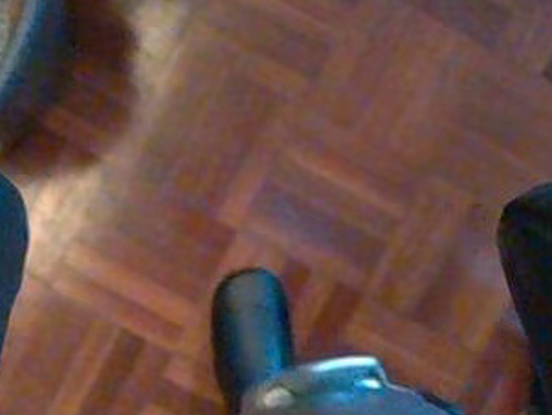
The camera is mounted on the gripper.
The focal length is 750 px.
Q1. Is it the case that point (x=10, y=186) is closer to the camera than point (x=426, y=144)?
A1. yes

Q2. Is it the case that point (x=309, y=397) is closer to the camera than point (x=314, y=54)?
A2. yes

Q3. Is distance camera to point (x=419, y=278) smaller than 100 centimeters?
A3. yes

Q4. depth from camera for point (x=241, y=379)
In cm, please. Leave out the unit.
A4. 60.7

Q5. Tell me how far into the scene point (x=164, y=158) sits, measured from the camera. In cm, please. Leave out the unit.
A5. 64.8

